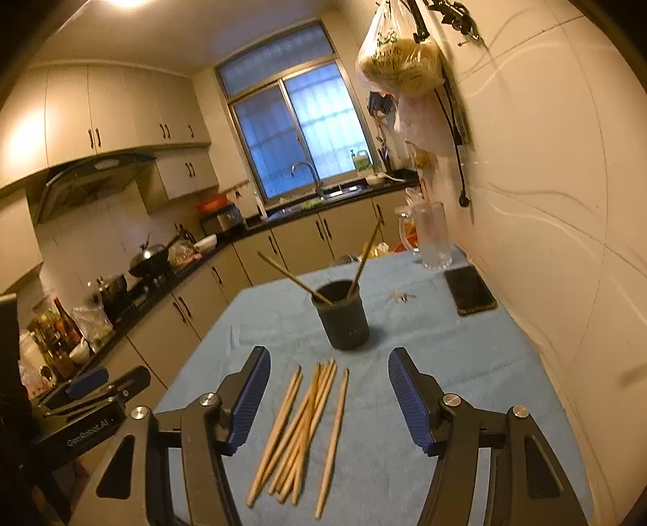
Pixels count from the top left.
viewer distance to the surface at column 326, row 77:
1647 millimeters
camera proximity the surface at column 198, row 203 vs the dark cup:
the dark cup
the surface at column 410, row 348 or the surface at column 145, row 251 farther away:
the surface at column 145, row 251
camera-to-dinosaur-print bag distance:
not in this picture
pixel of the black phone:
column 469, row 289
